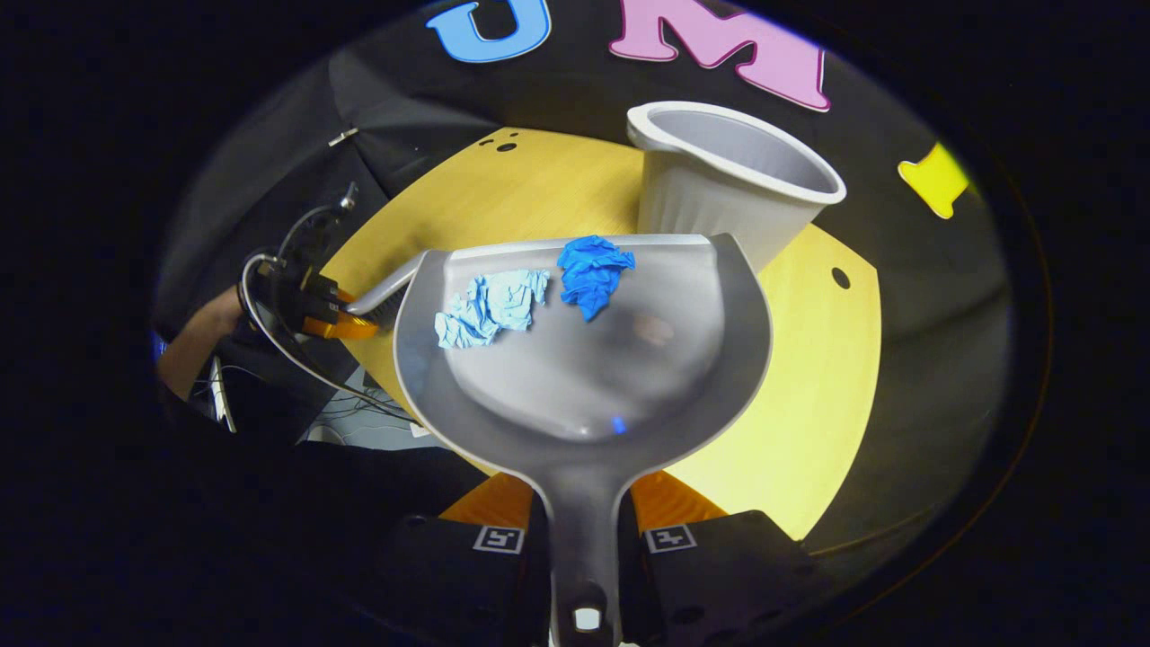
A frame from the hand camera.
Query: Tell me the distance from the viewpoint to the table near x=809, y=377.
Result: 8.2 in
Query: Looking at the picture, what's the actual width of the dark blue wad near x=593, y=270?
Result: 1.5 in
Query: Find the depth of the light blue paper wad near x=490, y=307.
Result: 6.3 in
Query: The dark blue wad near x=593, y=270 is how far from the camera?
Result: 6.0 in
